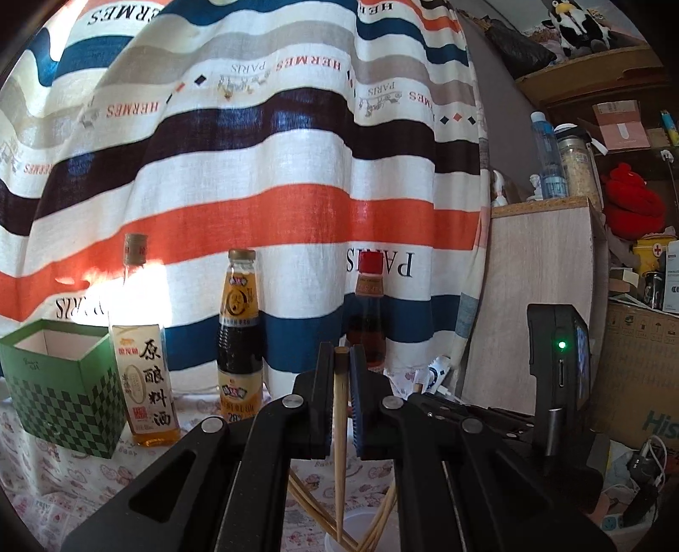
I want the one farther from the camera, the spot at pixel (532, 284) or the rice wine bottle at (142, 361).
the spot at pixel (532, 284)
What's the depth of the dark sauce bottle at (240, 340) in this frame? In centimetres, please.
about 27.9 centimetres
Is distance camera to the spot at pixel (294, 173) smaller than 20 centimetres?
no
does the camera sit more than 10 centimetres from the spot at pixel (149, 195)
yes
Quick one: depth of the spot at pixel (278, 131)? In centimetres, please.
about 25.0 centimetres
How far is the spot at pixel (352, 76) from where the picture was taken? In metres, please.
about 0.298 metres
